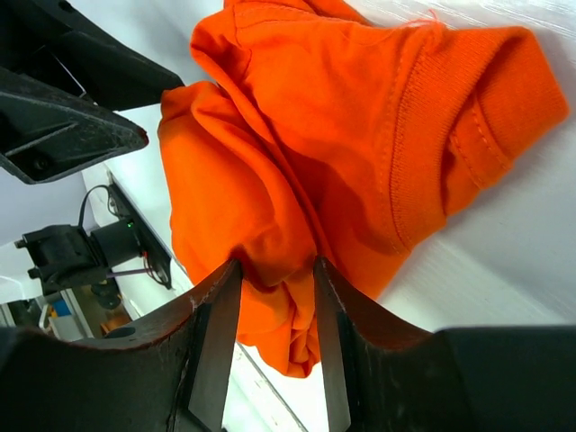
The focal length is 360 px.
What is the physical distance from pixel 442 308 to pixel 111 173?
56.4 centimetres

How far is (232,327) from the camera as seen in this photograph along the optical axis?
0.456 feet

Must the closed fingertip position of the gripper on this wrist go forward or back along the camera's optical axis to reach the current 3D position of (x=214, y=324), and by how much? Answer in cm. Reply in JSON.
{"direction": "back", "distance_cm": 4.3}

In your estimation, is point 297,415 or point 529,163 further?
point 297,415

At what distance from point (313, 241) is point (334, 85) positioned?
65 millimetres

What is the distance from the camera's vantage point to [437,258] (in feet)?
0.525

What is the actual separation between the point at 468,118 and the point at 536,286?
0.233 ft

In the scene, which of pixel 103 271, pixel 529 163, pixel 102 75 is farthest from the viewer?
pixel 103 271

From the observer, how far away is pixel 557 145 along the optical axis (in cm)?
11.0

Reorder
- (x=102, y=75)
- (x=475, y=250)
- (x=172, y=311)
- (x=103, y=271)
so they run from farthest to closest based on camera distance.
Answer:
(x=103, y=271) > (x=102, y=75) > (x=475, y=250) > (x=172, y=311)

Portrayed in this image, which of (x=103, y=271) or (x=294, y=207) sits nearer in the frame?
(x=294, y=207)

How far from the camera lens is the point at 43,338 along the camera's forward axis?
1.55 inches

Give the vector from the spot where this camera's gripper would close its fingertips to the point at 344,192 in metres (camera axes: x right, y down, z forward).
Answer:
(0.031, -0.032, 0.020)

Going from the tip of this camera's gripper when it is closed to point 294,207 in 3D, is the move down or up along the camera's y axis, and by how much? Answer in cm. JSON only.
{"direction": "up", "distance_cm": 2.4}

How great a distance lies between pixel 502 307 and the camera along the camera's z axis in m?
0.145

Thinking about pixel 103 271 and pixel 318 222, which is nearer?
pixel 318 222

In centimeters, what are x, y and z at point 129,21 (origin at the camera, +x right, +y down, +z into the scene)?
(-14.2, -17.4, 31.0)

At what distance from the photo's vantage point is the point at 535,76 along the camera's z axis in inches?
3.92

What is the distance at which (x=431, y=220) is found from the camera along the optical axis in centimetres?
13.8

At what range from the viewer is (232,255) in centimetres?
15.4

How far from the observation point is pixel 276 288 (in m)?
0.163

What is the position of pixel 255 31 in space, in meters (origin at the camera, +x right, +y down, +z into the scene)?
(-0.016, -0.085, 0.161)

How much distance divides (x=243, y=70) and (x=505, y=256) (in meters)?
0.150

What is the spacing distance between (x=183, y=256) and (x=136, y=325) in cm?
15.7

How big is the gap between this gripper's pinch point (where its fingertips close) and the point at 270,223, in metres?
0.017

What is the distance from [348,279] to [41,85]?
0.609 feet

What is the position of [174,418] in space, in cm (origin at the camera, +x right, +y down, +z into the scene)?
(-2.4, 4.1, 7.2)
